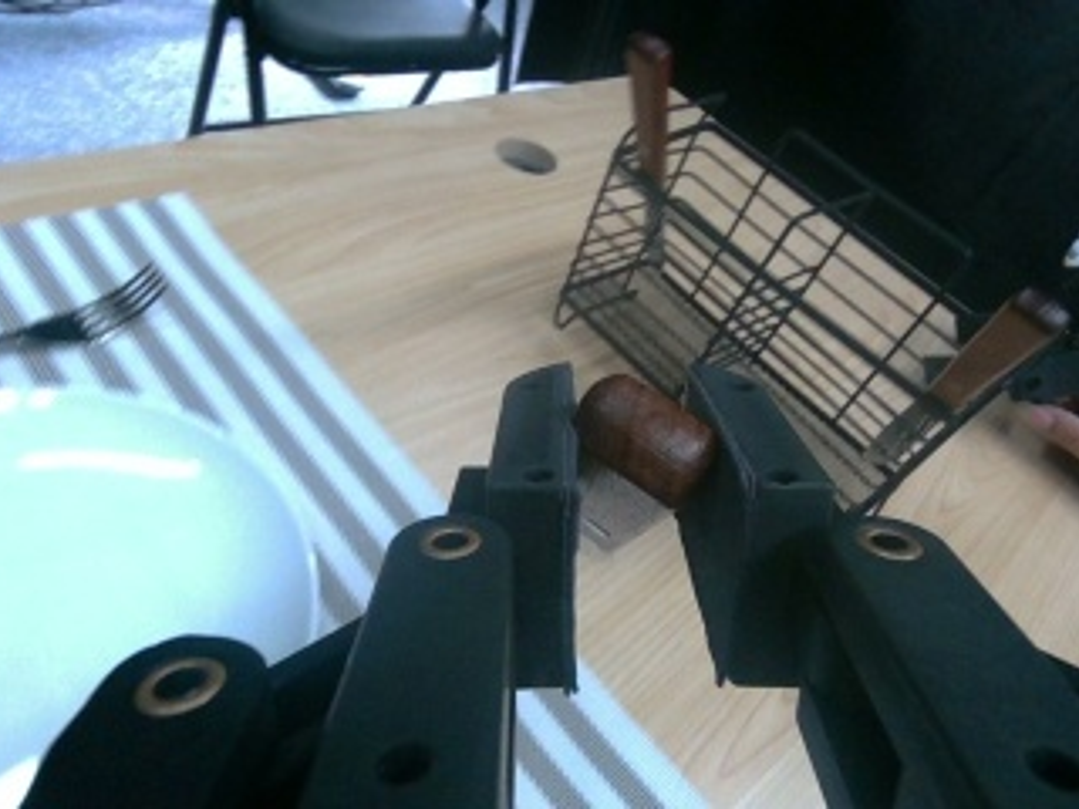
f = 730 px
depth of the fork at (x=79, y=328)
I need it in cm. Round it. I'd say 34 cm.
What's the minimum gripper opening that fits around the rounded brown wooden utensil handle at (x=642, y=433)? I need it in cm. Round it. Around 1 cm across.
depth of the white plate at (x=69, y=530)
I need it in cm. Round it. The camera is 28 cm from the white plate at (x=69, y=530).
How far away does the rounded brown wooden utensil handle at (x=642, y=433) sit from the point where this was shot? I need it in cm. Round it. 9 cm from the camera.
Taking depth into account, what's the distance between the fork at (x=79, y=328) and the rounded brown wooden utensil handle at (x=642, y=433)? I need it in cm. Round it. ~35 cm
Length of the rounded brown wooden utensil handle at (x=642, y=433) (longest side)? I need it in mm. I'd guess 18 mm.
